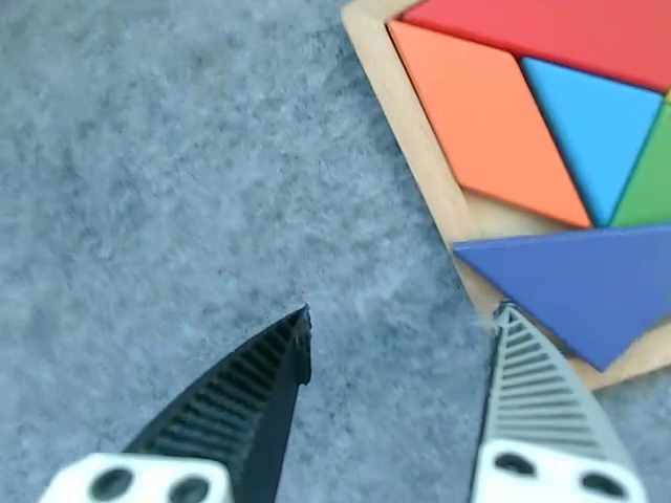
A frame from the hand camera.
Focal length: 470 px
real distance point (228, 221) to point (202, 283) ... 2 cm
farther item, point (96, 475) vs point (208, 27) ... Point (208, 27)
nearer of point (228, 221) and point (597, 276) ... Point (597, 276)
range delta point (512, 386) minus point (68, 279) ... -7 cm
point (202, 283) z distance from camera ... 15 cm
